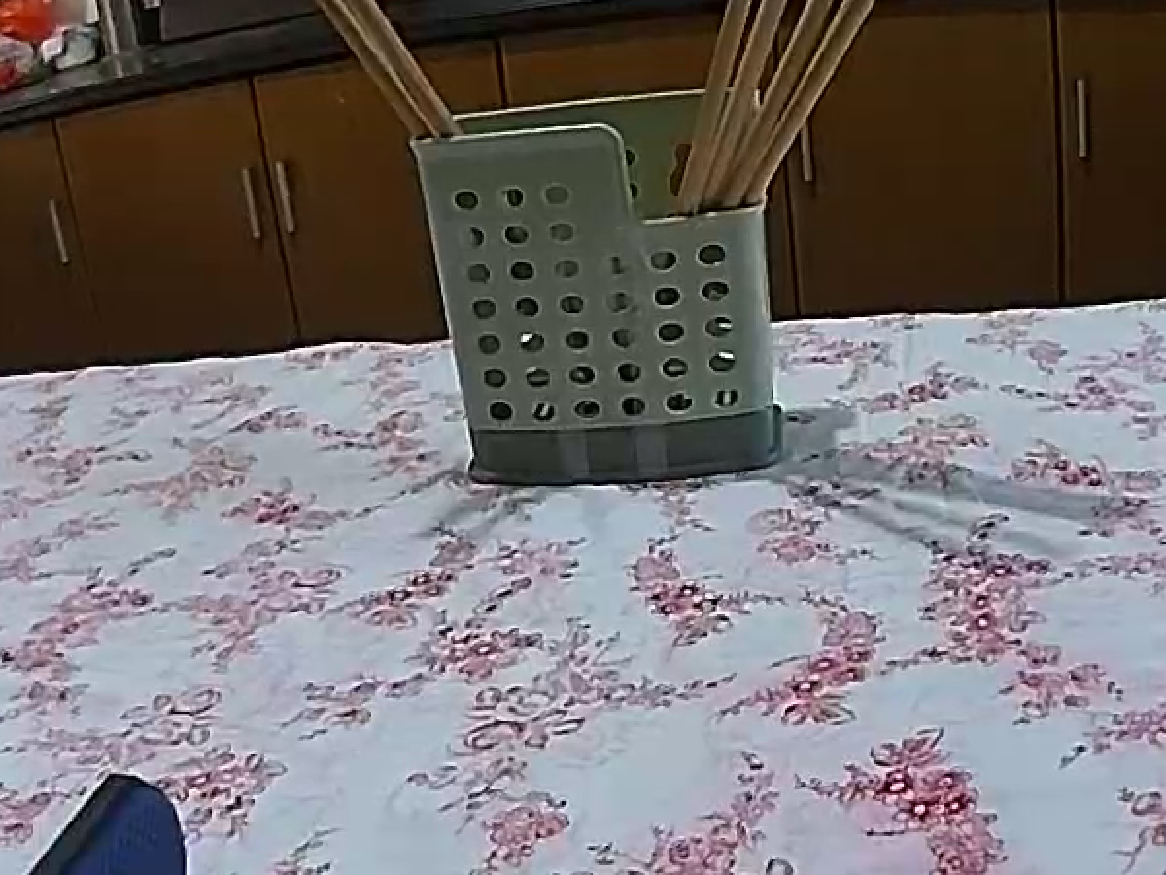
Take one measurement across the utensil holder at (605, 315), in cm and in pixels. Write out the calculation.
True size ≈ 12.6 cm
Edge pixels: (446, 305), (767, 276)
Size in pixels = √((767 − 446)² + (305 − 276)²) = 322 px
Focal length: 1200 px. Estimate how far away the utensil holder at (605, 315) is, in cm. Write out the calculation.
Depth = focal length × true size ÷ size in pixels = 1200 × 12.6 ÷ 322 = 47.0 cm
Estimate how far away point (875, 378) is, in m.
0.55
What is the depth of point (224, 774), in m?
0.33
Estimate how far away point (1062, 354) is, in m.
0.56
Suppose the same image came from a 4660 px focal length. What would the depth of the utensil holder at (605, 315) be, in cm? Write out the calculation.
Depth = focal length × true size ÷ size in pixels = 4660 × 12.6 ÷ 322 = 182.3 cm
